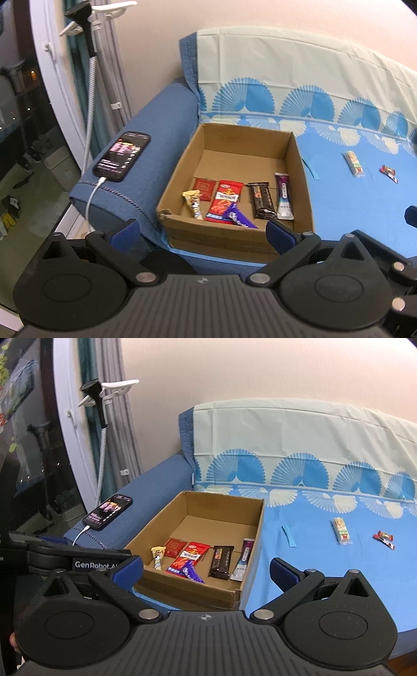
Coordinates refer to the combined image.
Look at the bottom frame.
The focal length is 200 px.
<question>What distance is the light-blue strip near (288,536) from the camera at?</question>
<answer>23.2 inches</answer>
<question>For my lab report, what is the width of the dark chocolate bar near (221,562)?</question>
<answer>1.8 inches</answer>
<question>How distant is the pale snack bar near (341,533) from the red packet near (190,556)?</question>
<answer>19.3 inches</answer>
